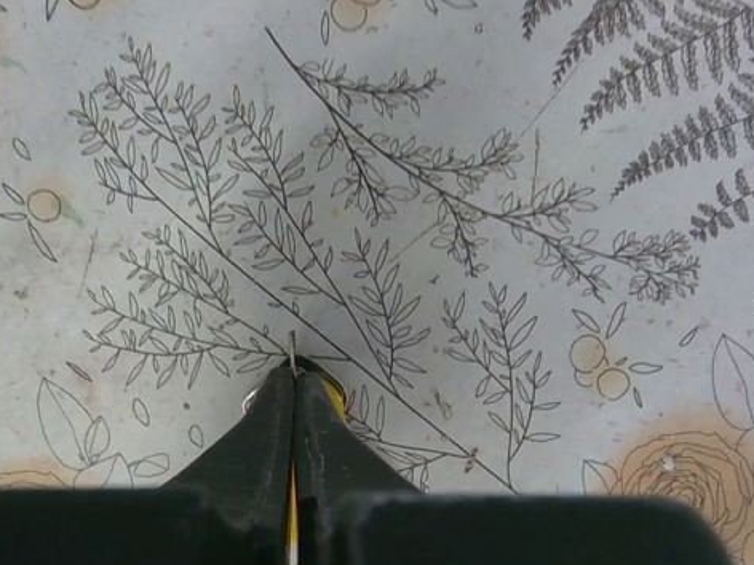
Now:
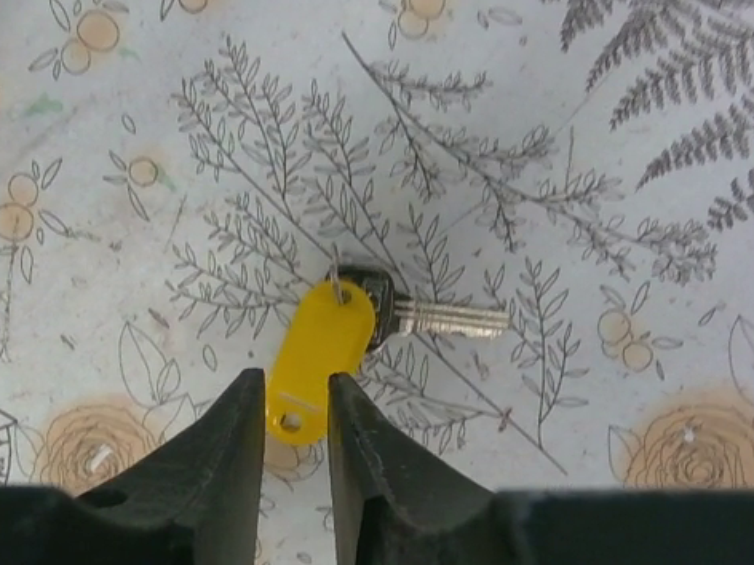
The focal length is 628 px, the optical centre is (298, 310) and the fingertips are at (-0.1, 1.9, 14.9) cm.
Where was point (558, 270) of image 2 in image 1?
[525, 294]
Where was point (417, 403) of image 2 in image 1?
[374, 447]
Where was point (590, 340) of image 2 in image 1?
[561, 370]
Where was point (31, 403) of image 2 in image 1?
out of view
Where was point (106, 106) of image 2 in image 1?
out of view
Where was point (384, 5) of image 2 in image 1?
out of view
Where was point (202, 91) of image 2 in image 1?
[104, 106]
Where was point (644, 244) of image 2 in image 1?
[620, 260]
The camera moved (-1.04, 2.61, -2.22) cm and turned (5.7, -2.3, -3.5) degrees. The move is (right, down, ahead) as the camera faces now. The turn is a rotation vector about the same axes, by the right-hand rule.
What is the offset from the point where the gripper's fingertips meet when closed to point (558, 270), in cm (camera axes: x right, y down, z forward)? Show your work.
In image 1: (525, 294)
Lens distortion: small
Corrected for the turn = (525, 294) rotated by (-5.7, 2.3, 3.5) degrees = (553, 372)
Shift in y = 372 - 270 = 102 px
Pixels from centre = 372 - 310 = 62 px
Depth = (focal length * move down - pixels from centre * move ahead) / shift = (628 * 2.61 - 62 * (-2.22)) / 102 = (1639.08 - (-137.64)) / 102 = 1776.72 / 102 = 17.4 cm
Right of the camera = (x - centre x) * depth / focal length = (558 - 298) * 17.4 / 628 = 7.2 cm
Down from the camera = (y - centre y) * depth / focal length = (270 - 310) * 17.4 / 628 = -1.1 cm
Offset = (right, down, depth) - fingertips = (7.2, -1.1, 17.4) - (-0.1, 1.9, 14.9) = (7.3, -3.0, 2.5) cm
Between the fingers? no
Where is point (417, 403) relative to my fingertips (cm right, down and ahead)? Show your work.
In image 1: (374, 447)
Lens distortion: small
Corrected for the turn = (374, 447) rotated by (-5.7, 2.3, 3.5) degrees = (391, 520)
Shift in y = 520 - 403 = 117 px
Pixels from centre = 520 - 310 = 210 px
Depth = (focal length * move down - pixels from centre * move ahead) / shift = (628 * 2.61 - 210 * (-2.22)) / 117 = (1639.08 - (-466.2)) / 117 = 2105.28 / 117 = 18.0 cm
Right of the camera = (x - centre x) * depth / focal length = (417 - 298) * 18.0 / 628 = 3.4 cm
Down from the camera = (y - centre y) * depth / focal length = (403 - 310) * 18.0 / 628 = 2.7 cm
Offset = (right, down, depth) - fingertips = (3.4, 2.7, 18.0) - (-0.1, 1.9, 14.9) = (3.5, 0.8, 3.1) cm
Between the fingers? no
